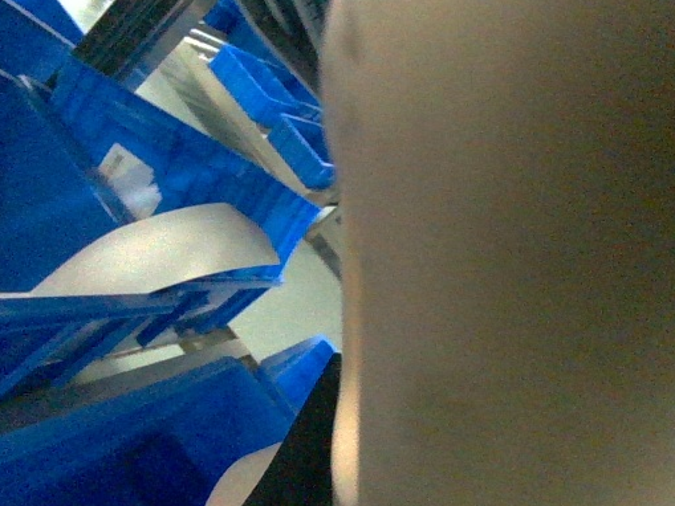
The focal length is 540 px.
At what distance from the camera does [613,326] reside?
4.2 centimetres

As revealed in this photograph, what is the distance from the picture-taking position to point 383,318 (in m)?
0.05

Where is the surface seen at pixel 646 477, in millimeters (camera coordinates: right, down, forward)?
(27, 20, 46)

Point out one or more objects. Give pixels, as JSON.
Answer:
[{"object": "tray", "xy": [12, 192]}]

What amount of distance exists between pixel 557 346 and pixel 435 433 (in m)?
0.02

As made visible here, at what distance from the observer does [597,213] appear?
40mm

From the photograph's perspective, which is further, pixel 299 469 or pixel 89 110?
pixel 89 110

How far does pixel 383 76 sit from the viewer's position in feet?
0.15

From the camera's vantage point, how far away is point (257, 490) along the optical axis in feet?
0.24

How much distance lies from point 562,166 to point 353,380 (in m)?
0.04

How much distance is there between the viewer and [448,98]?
4.3cm

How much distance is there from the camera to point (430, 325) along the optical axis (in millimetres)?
49

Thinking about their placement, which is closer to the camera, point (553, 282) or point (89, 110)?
point (553, 282)

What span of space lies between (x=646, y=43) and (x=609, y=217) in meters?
0.01

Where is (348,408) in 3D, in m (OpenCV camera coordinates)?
(0.001, 0.019, 0.066)

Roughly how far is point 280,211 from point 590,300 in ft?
2.23

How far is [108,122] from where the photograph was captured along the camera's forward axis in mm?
654

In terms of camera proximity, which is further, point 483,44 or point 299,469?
point 299,469
